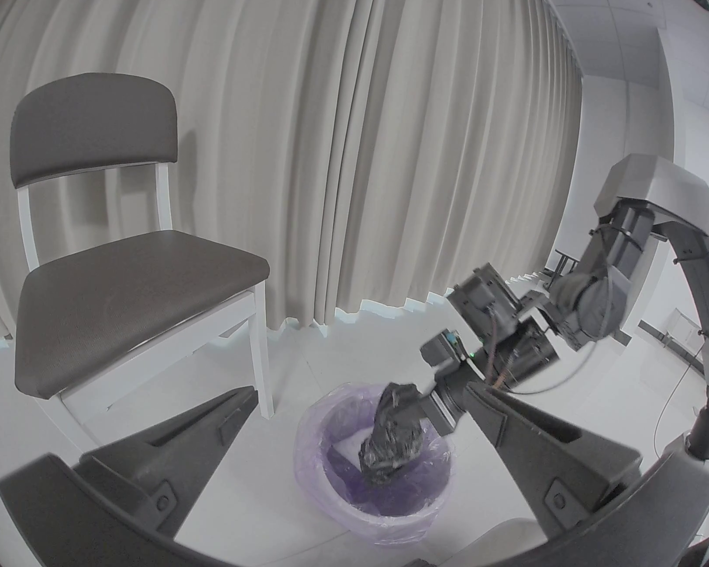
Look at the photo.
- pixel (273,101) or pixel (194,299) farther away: pixel (273,101)
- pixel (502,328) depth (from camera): 195 mm
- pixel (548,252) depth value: 2312 mm
